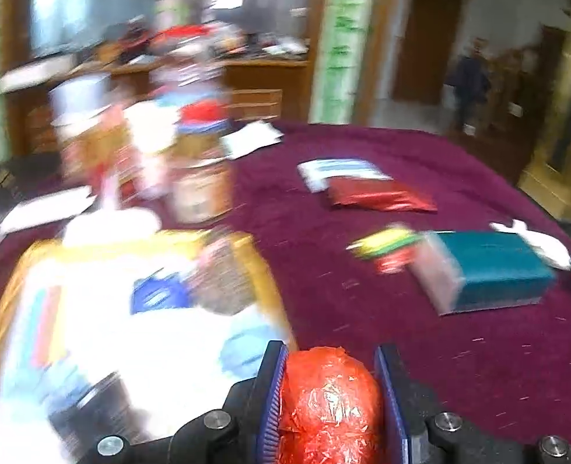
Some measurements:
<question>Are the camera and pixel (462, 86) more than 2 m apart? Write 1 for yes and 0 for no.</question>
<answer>1</answer>
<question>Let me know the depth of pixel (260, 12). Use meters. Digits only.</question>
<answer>1.199</answer>
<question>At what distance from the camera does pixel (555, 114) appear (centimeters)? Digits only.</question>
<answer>173.4</answer>
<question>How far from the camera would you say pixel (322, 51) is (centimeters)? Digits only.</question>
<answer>124.3</answer>
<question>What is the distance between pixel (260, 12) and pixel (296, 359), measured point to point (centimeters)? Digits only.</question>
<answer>141.0</answer>
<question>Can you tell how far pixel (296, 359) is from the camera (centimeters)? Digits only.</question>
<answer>11.1</answer>
